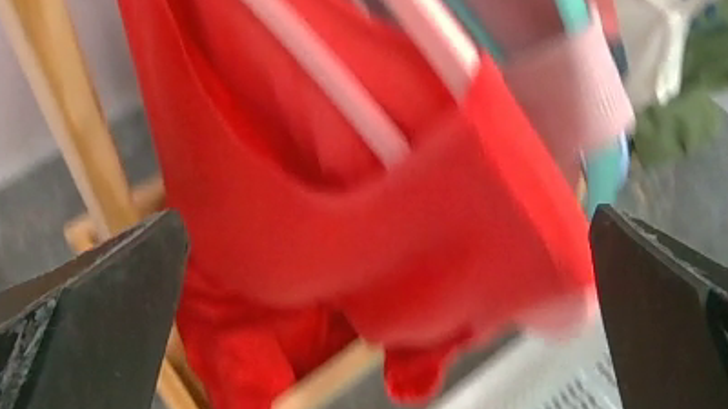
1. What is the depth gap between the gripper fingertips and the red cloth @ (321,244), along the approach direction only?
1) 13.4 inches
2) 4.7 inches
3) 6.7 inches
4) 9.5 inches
2)
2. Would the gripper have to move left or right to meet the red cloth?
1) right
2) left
2)
